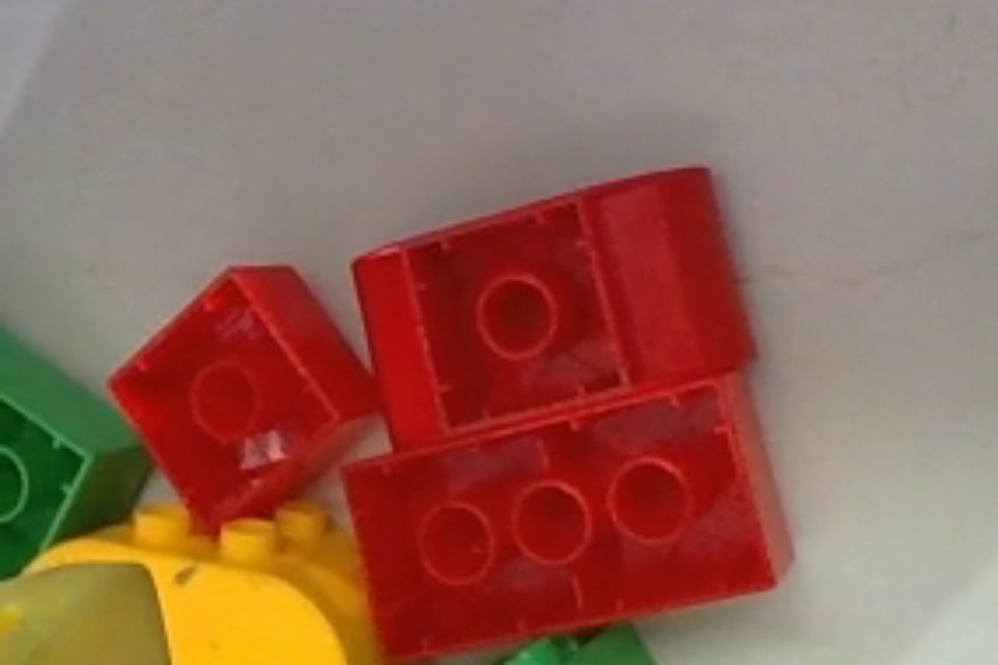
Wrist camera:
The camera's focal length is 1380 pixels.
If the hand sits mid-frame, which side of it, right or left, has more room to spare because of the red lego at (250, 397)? Right.
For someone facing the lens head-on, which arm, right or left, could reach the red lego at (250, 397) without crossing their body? Right.
